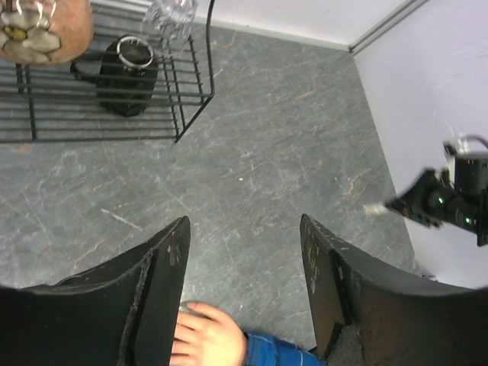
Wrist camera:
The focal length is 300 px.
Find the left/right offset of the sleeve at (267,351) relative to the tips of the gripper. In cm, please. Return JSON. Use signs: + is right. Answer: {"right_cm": 3.2}
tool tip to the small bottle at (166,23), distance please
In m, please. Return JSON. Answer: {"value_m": 0.325}
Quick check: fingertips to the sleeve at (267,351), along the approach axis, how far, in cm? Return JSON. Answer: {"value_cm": 1.6}
